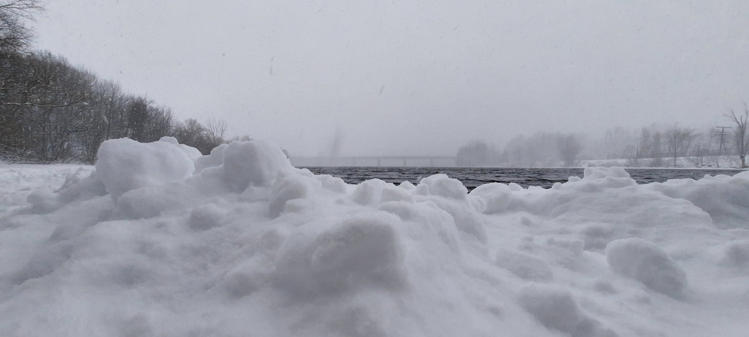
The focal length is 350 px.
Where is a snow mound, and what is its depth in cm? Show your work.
Location: (140, 165)
Opposite edges: (96, 167), (192, 163)
Size in the image = √((192 − 96)² + (167 − 163)²) = 96 px
True size ≈ 25.0 cm
Distance from the camera = focal length × true size ÷ size in the image = 350 × 25.0 ÷ 96 = 91.1 cm
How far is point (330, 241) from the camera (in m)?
0.564
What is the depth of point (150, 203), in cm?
76.5
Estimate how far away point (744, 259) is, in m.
0.762
